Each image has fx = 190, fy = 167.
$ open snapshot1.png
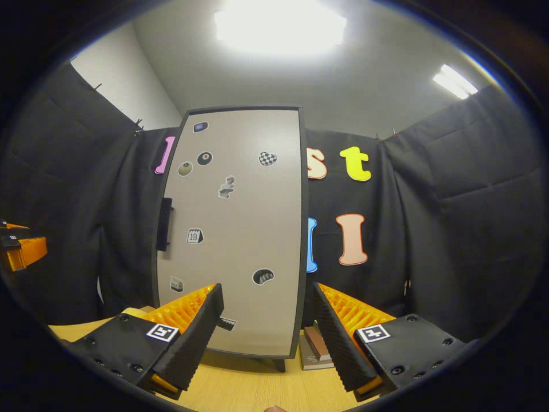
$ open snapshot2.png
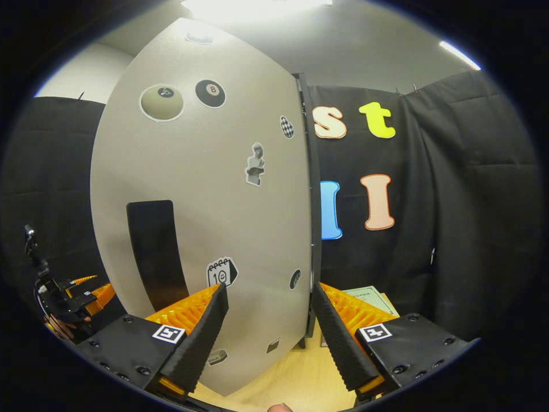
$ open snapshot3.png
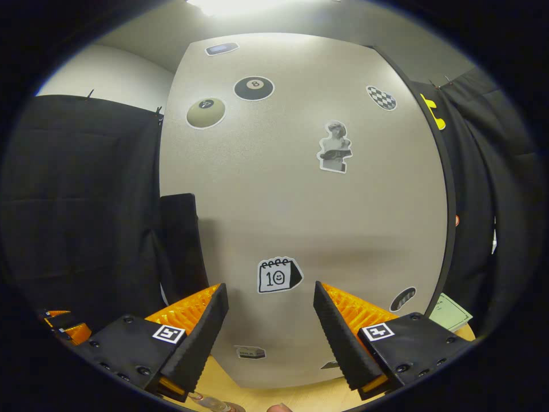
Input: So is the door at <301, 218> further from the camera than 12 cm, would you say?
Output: yes
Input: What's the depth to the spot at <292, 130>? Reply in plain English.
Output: The camera is 17.2 cm from the spot at <292, 130>.
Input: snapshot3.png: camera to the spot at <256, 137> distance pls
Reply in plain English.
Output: About 16.9 cm.
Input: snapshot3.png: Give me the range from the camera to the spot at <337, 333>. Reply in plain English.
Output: The camera is 7.7 cm from the spot at <337, 333>.
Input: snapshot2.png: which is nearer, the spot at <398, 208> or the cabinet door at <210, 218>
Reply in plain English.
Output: The nearer one is the cabinet door at <210, 218>.
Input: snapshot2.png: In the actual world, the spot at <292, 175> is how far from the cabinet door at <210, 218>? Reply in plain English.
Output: Looks like 17.3 cm.
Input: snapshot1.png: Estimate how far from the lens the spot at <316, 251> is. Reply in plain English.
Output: About 96.3 cm from the camera.
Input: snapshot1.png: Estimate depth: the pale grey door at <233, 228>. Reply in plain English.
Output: Roughly 40.4 cm from the viewpoint.
